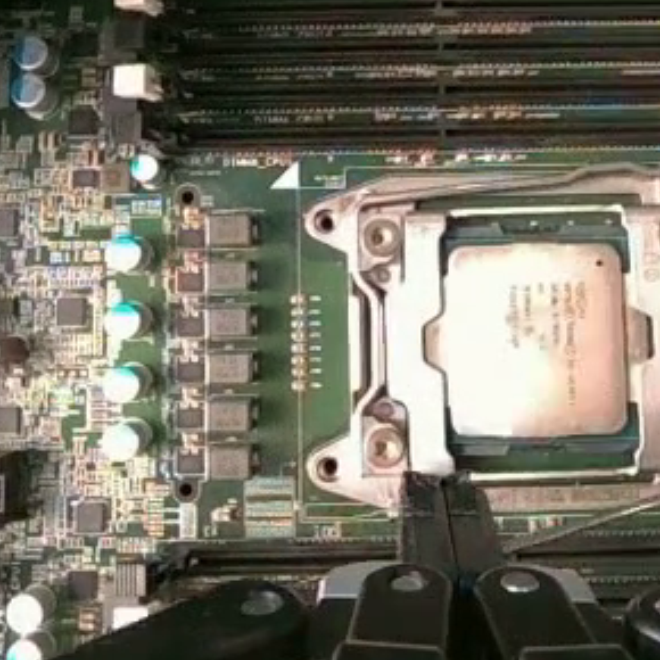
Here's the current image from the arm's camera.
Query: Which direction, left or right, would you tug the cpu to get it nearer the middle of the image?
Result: Left.
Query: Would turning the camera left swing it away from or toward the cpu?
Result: Away from.
